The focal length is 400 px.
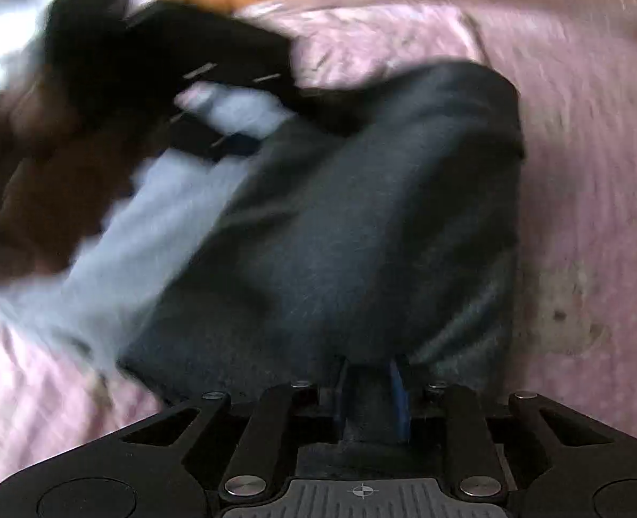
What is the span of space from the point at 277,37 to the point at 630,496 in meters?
0.206

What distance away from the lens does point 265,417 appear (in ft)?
0.265

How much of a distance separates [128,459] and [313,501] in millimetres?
36

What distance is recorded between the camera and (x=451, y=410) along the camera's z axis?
0.080m

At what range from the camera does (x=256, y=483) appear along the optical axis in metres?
0.057

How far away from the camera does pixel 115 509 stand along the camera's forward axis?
47 millimetres

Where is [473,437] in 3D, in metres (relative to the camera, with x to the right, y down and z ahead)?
(0.030, 0.034, 0.067)

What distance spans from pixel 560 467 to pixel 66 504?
0.279 ft

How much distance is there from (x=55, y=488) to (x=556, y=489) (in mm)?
86

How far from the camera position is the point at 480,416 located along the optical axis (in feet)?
0.249

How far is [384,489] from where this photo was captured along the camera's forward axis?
56 millimetres

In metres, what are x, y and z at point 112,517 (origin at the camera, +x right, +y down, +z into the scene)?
(-0.033, 0.038, 0.045)

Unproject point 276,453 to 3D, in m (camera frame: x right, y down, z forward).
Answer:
(-0.008, 0.035, 0.066)

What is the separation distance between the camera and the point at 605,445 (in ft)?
0.178

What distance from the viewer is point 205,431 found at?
74 mm

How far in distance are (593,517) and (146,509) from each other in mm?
68

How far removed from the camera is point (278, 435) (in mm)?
72
